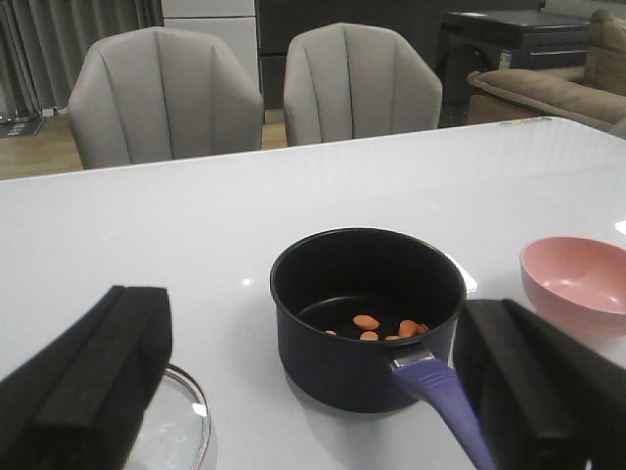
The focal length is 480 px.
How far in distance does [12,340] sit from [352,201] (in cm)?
45.9

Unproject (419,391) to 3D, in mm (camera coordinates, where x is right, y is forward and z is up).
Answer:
(67, 307, -113)

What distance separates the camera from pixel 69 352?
3.20 inches

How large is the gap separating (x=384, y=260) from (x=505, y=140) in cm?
60.5

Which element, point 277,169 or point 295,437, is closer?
point 295,437

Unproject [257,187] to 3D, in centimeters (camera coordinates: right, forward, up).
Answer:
(-9.1, 77.1, 4.1)

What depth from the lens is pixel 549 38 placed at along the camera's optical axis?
1.785m

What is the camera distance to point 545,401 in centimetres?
7.7

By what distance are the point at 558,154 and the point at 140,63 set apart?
958 mm

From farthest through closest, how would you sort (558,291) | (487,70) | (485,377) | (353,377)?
(487,70) → (558,291) → (353,377) → (485,377)

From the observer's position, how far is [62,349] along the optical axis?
3.23 inches

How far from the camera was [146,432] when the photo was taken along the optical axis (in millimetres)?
379

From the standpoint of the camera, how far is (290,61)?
1256 millimetres

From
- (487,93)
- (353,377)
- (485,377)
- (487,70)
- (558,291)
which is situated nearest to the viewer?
(485,377)

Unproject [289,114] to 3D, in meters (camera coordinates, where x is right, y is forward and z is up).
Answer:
(-0.063, 1.216, 0.251)

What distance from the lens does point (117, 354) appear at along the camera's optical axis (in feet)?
0.269

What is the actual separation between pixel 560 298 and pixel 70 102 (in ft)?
3.402

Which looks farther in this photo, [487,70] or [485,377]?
[487,70]

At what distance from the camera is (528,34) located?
5.734 feet

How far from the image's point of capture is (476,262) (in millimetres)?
583

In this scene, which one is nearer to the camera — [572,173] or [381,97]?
[572,173]

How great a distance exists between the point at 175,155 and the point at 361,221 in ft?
2.501

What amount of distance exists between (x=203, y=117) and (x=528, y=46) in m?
1.251
